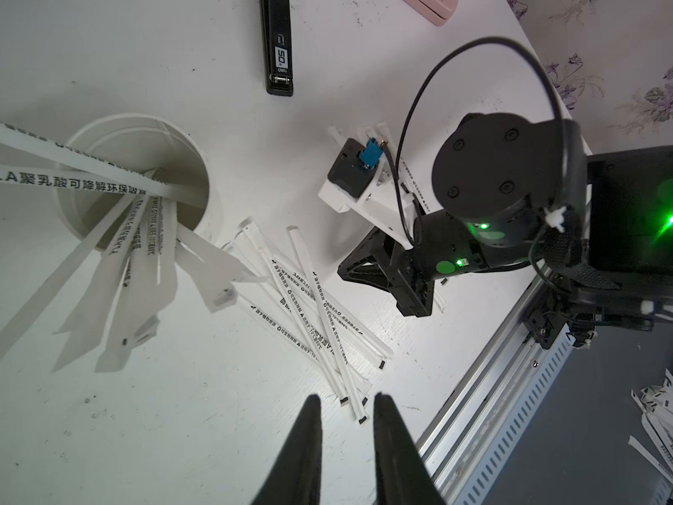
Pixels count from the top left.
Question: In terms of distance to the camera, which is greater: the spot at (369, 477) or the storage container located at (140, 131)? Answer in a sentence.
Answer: Of the spot at (369, 477) and the storage container located at (140, 131), the one sitting further away is the spot at (369, 477).

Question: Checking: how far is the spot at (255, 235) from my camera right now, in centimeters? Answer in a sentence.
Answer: The z-distance from the camera to the spot at (255, 235) is 32.8cm.

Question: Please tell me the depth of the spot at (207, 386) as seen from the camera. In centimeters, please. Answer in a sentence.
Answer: The distance between the camera and the spot at (207, 386) comes out to 30.8cm.

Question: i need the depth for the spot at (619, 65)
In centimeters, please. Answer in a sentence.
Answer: The range from the camera to the spot at (619, 65) is 47.7cm.

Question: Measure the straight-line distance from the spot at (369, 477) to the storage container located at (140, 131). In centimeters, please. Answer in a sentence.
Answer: The 3D distance between the spot at (369, 477) and the storage container located at (140, 131) comes to 41.3cm.

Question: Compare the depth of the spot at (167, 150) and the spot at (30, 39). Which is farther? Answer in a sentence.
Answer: Of the spot at (167, 150) and the spot at (30, 39), the more remote from the camera is the spot at (30, 39).

